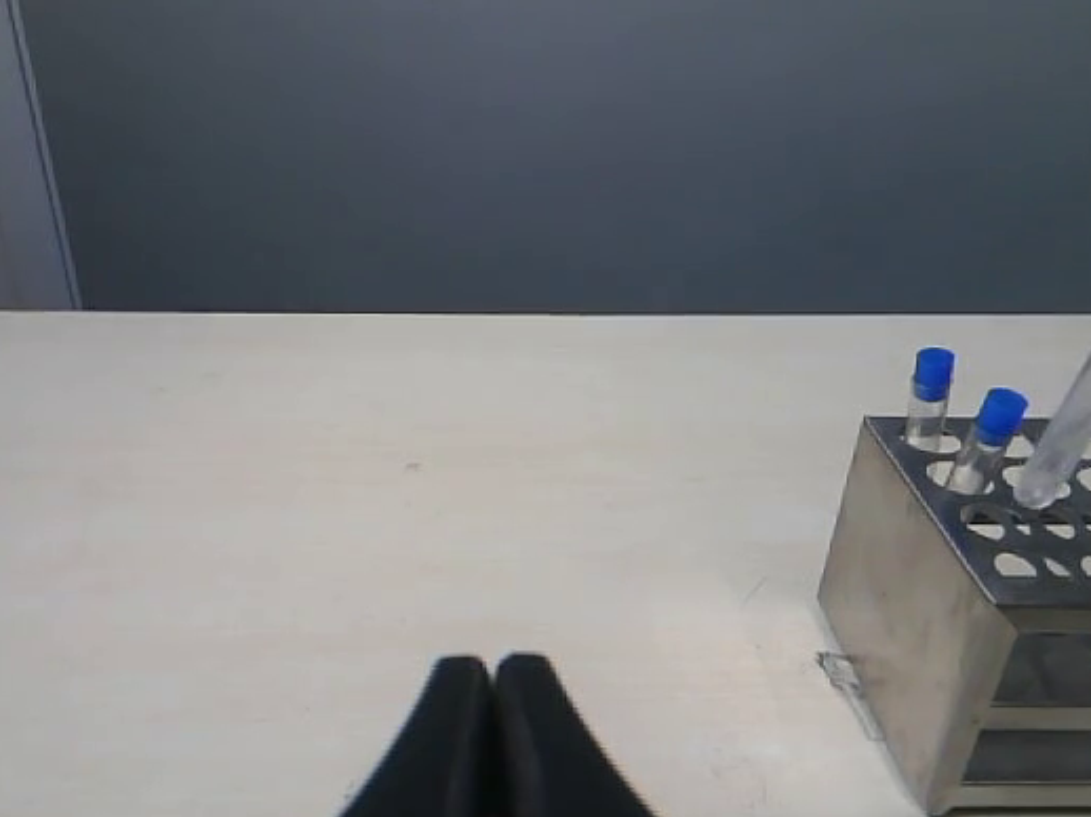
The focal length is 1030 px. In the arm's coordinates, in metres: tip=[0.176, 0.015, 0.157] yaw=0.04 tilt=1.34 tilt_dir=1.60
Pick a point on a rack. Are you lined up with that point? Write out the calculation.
Rack: pixel (988, 611)
Where the gripper would land if lowered straight down: below the image
Offset right in the image ~ 0.155 m
Offset up in the image ~ 0.150 m
Image right, in the arm's axes = (cos(yaw), sin(yaw)) = (cos(0.04), sin(0.04)) = (0.999, 0.040)
Image up, in the arm's axes = (-sin(yaw), cos(yaw)) = (-0.040, 0.999)
Move = offset right * image right + offset up * image up = 0.155 * (0.999, 0.040) + 0.150 * (-0.040, 0.999) = (0.149, 0.156) m
New position = tip + move = (0.176, 0.015) + (0.149, 0.156) = (0.325, 0.171) m
Length of the move = sqrt(0.149**2 + 0.156**2) = 0.216 m
Lined up (within 0.02 m)? 0.216 >= 0.02, so no
